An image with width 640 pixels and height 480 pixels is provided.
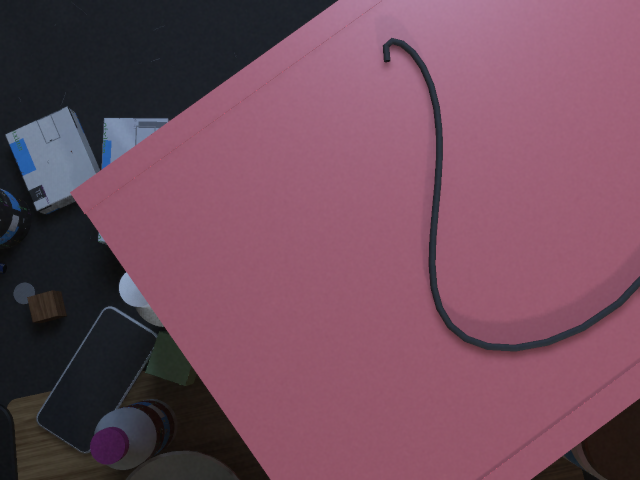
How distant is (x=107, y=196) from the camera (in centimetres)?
43.1

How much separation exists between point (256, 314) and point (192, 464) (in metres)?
0.445

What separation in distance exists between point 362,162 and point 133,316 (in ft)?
1.613

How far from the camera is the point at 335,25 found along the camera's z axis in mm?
437

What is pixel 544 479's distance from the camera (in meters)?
0.816

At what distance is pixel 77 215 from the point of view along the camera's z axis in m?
0.866

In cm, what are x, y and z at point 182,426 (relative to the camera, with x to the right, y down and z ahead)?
(-14.2, 19.2, 83.7)

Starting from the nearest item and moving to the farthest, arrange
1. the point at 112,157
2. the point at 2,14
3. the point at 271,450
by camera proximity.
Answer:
the point at 271,450 < the point at 112,157 < the point at 2,14

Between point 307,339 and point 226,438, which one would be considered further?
point 226,438

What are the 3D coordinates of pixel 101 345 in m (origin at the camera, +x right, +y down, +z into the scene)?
(-0.226, 0.109, 0.841)

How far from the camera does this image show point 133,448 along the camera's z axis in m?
0.710

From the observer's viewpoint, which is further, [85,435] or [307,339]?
[85,435]

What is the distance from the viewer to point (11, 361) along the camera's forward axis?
0.852 metres

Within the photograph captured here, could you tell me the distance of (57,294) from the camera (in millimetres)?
844

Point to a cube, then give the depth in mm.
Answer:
(170,361), 802 mm

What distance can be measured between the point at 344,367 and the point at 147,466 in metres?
0.441

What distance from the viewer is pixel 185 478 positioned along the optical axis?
32.48 inches

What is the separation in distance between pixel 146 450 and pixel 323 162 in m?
0.407
